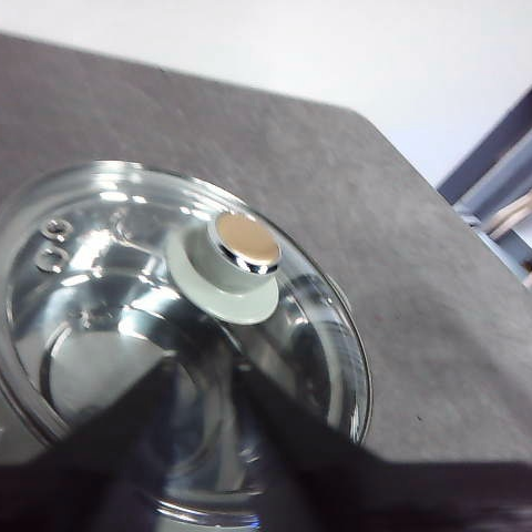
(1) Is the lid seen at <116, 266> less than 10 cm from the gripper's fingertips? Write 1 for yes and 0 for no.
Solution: 0
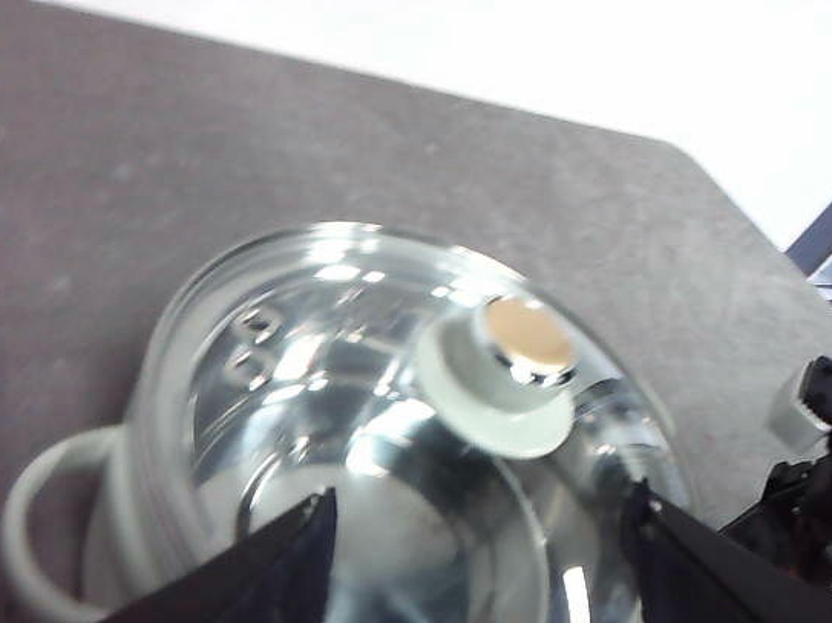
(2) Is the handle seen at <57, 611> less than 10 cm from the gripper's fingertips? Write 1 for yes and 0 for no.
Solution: 0
